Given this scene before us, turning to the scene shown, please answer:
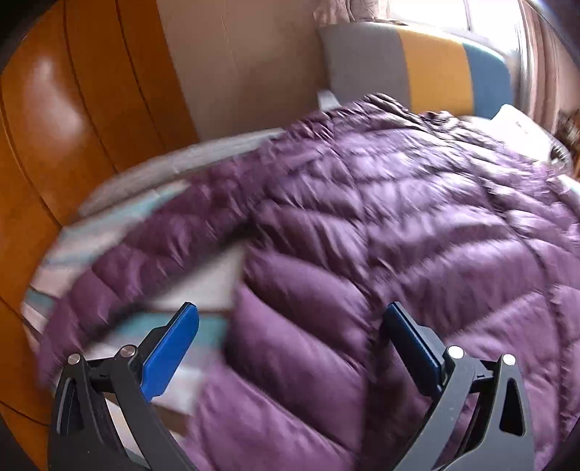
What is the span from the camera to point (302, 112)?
4.022 feet

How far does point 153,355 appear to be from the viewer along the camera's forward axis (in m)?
0.063

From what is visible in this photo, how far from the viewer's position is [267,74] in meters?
1.092

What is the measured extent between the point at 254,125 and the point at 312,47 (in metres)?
0.638

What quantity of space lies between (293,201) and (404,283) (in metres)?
0.106

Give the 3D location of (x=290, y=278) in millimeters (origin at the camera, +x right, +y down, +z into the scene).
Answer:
(0, 25, 132)

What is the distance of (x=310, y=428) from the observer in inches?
2.79

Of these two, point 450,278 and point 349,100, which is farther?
point 349,100

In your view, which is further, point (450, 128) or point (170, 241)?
point (450, 128)

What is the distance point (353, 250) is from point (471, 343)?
91mm

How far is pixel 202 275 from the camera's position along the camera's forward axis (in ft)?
0.597

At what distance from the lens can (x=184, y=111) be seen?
125.1cm

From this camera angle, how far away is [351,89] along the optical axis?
0.835 meters

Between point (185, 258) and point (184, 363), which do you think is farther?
point (185, 258)

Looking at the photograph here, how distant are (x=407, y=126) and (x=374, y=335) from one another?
0.288 metres

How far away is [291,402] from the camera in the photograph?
3.18 inches

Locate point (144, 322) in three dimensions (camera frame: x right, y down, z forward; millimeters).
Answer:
(-130, 77, 160)

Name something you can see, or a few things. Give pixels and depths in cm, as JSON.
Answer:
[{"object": "headboard", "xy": [419, 67], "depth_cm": 68.5}, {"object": "purple quilted jacket", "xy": [382, 224], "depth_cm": 14.9}]
